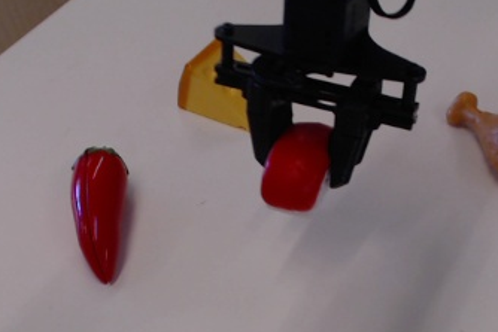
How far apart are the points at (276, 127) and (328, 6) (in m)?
0.08
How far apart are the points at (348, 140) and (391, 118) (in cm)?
2.3
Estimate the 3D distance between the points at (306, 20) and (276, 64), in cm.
4.0
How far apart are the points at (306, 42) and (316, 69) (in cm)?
1.3
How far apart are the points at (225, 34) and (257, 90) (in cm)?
3.0
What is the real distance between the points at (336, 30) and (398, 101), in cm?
4.9
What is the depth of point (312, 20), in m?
0.40
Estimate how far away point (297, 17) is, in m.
0.40
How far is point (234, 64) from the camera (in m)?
0.44
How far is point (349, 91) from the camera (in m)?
0.43
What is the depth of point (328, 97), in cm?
43.0
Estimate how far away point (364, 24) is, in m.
0.43
